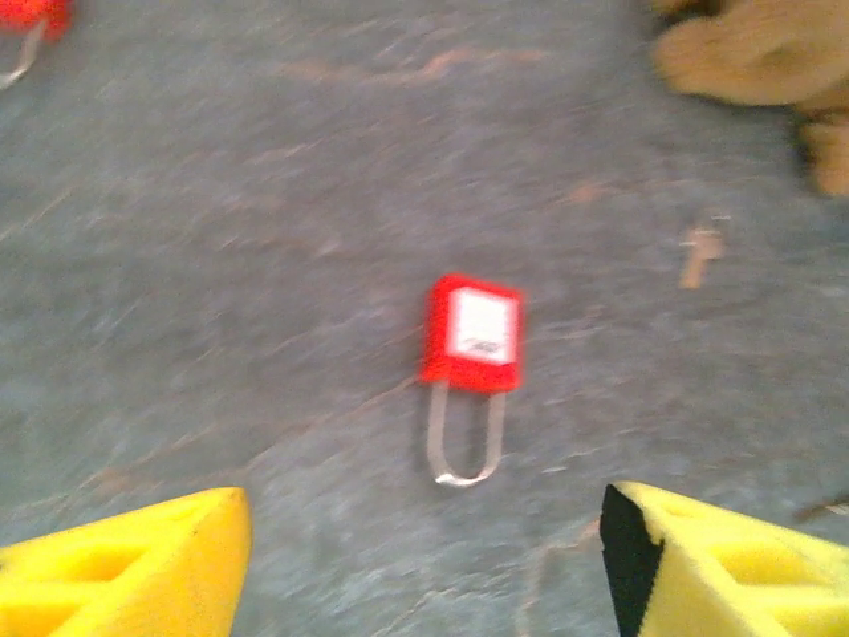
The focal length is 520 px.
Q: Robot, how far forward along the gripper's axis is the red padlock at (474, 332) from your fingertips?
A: 12.8 cm
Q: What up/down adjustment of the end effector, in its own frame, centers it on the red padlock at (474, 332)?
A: down: 2.9 cm
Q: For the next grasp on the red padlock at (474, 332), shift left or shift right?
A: right
